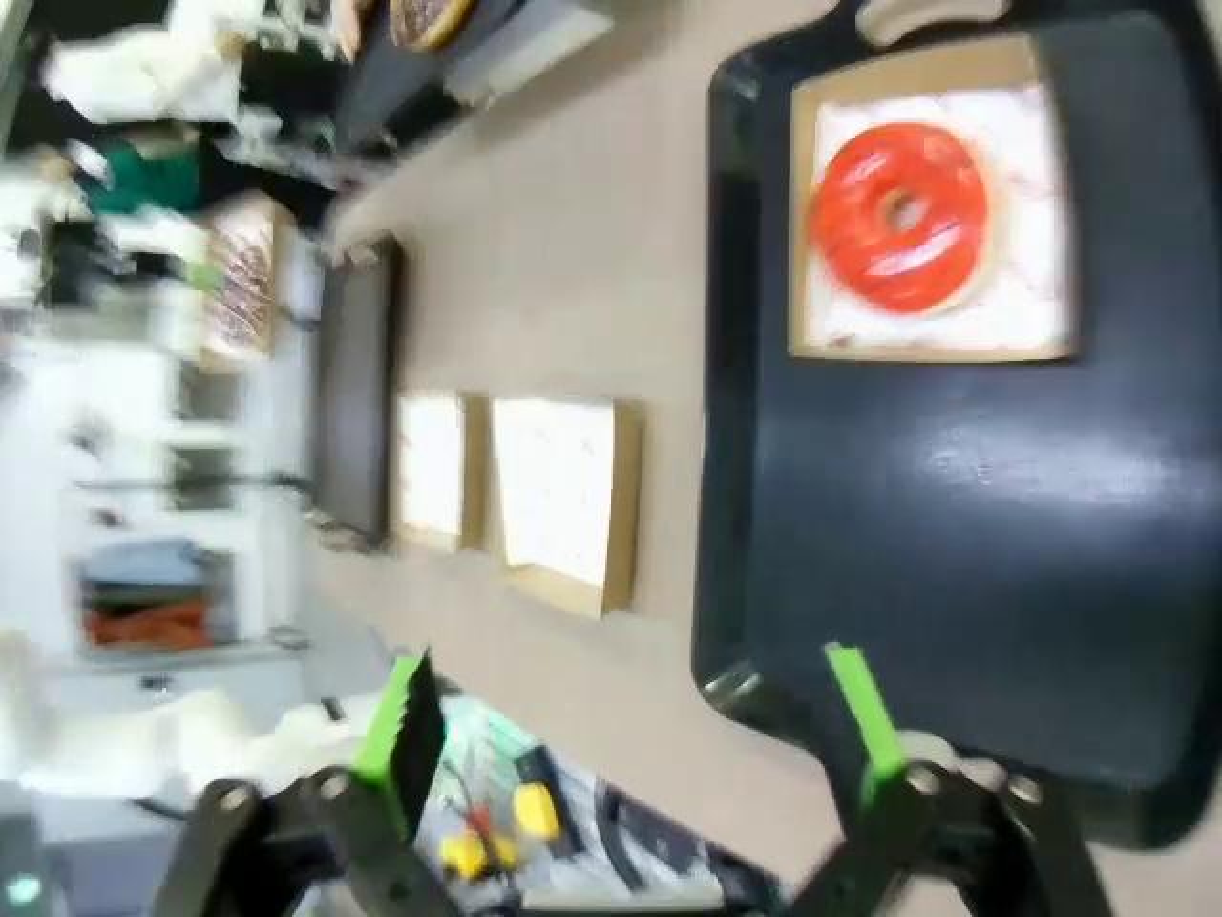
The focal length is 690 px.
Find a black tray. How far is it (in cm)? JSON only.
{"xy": [999, 526], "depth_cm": 27.4}
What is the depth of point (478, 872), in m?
0.819
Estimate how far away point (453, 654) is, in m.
0.652
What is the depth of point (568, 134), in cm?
50.9
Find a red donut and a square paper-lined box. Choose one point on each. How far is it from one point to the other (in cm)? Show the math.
Red donut: at (902, 199), depth ~ 26.7 cm
Square paper-lined box: at (566, 453), depth ~ 48.2 cm
Difference across the image ~ 19.1 cm
Depth difference = 48.2 - 26.7 = 21.5 cm
Distance = sqrt(difference across the image**2 + depth difference**2) = sqrt(19.1**2 + 21.5**2) = 28.8 cm
